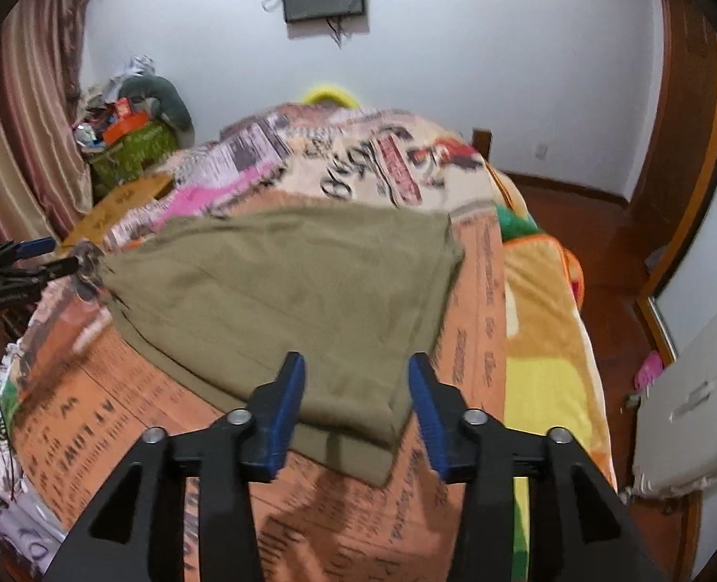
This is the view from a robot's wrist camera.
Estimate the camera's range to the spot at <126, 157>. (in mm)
Approximately 1092mm.
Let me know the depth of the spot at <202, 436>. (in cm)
Approximately 6.8cm.
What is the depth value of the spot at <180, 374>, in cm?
Approximately 18.3cm.
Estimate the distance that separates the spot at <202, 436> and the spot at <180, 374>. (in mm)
Approximately 144mm.
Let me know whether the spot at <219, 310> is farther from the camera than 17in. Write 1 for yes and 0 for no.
0
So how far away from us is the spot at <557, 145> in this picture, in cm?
Approximately 135.0cm.
